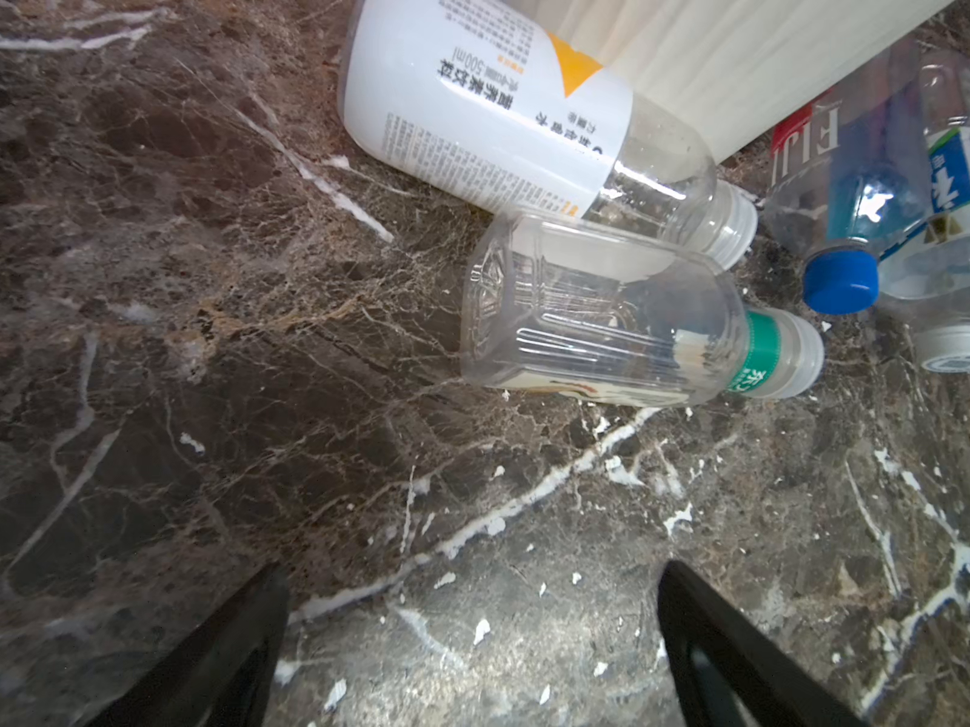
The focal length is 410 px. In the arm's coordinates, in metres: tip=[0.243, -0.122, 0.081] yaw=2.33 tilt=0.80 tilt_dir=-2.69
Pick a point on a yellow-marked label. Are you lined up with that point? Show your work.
Yellow-marked label: pixel (576, 64)
Spot straight below the gripper: (411, 545)
Error right in the picture ≈ 0.043 m
Error up in the picture ≈ 0.159 m
Picture right, in the arm's axes = (cos(yaw), sin(yaw)) = (cos(2.33), sin(2.33)) = (-0.688, 0.725)
Picture up, in the arm's axes = (-sin(yaw), cos(yaw)) = (-0.725, -0.688)
Move = error right × picture right + error up × picture up = 0.043 × (-0.688, 0.725) + 0.159 × (-0.725, -0.688) = (-0.145, -0.078) m
Target = tip + move = (0.243, -0.122) + (-0.145, -0.078) = (0.098, -0.200) m
Length of the move = √((-0.145)² + (-0.078)²) = 0.165 m
Lined up (within 0.02 m)? 0.165 ≥ 0.02, so no
